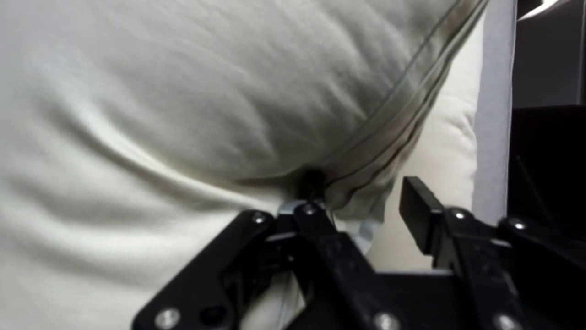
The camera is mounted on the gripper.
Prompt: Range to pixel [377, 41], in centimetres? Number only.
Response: 13.0

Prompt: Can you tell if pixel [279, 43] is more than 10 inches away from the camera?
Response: No.

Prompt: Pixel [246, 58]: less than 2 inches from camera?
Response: No.

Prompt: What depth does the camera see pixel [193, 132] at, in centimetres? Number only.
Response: 14.1

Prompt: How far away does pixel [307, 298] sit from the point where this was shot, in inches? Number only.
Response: 4.3

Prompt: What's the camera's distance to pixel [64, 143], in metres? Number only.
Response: 0.141

